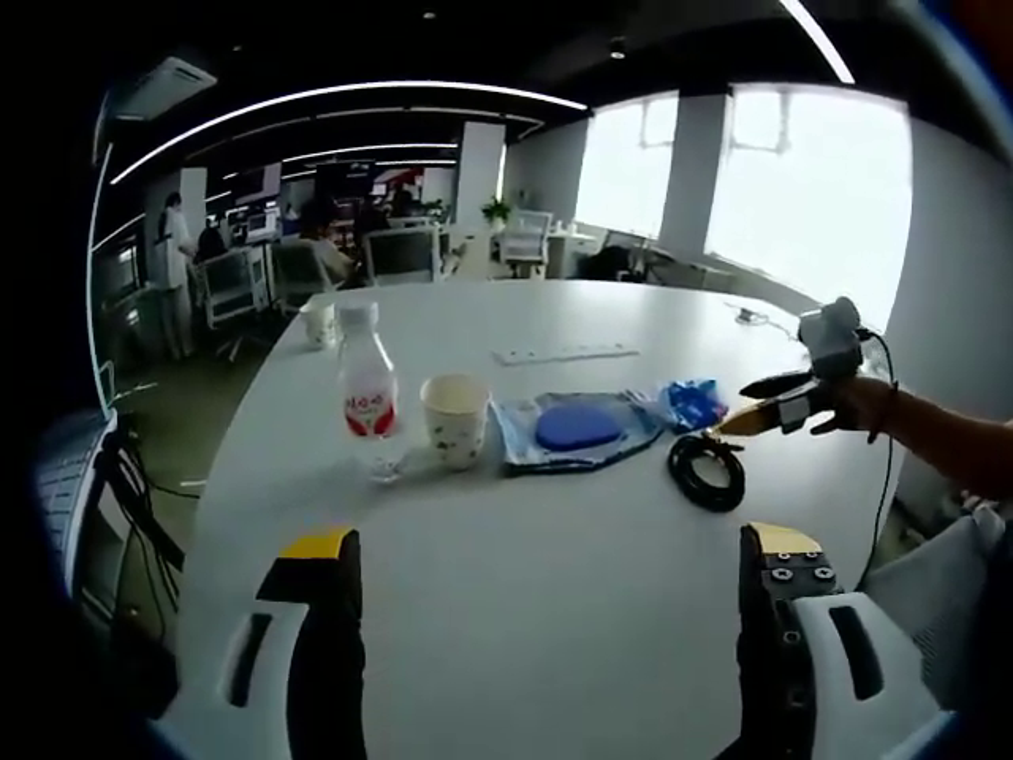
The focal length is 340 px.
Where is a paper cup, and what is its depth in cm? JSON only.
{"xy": [455, 399], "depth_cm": 34.0}
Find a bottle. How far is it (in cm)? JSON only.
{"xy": [368, 380], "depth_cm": 24.4}
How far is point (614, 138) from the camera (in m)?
3.229
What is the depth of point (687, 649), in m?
0.181
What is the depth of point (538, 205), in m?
4.841
